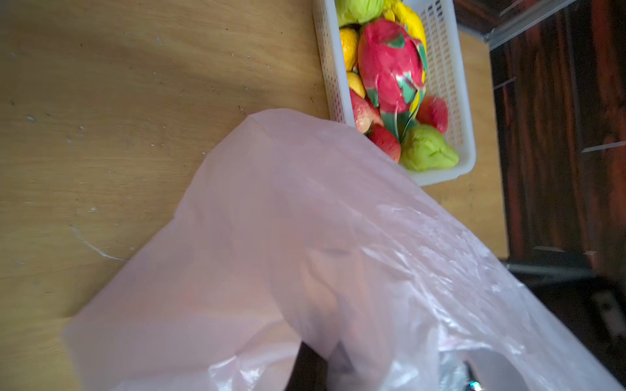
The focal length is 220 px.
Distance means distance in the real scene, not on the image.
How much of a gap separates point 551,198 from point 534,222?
0.069 meters

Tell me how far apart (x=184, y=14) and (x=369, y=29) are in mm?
251

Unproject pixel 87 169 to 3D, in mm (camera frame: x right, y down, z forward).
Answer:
(-260, -31, 242)

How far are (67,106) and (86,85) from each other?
2.9cm

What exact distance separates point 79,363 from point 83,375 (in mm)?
12

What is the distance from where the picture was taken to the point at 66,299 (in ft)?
0.751

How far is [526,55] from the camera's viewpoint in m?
0.603

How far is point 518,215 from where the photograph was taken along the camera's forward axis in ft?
2.068

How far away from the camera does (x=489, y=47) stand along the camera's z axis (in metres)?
0.642

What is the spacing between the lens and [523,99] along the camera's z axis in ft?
2.007

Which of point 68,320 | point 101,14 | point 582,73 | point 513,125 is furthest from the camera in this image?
point 513,125

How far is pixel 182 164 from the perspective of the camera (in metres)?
0.282

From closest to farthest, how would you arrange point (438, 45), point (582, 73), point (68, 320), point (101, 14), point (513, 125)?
point (68, 320) < point (101, 14) < point (438, 45) < point (582, 73) < point (513, 125)

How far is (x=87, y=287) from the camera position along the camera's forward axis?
0.236 meters

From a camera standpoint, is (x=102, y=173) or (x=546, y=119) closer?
(x=102, y=173)

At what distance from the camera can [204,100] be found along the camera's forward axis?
0.981ft

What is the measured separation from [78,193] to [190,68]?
189 millimetres

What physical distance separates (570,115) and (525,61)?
187mm

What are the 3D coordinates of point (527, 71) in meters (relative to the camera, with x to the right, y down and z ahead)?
(0.560, -0.329, 0.602)

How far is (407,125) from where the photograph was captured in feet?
1.162

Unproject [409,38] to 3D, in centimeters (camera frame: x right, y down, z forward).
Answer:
(11.4, -19.7, 28.9)

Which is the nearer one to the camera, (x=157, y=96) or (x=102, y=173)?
(x=102, y=173)

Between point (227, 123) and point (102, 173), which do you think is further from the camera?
point (227, 123)
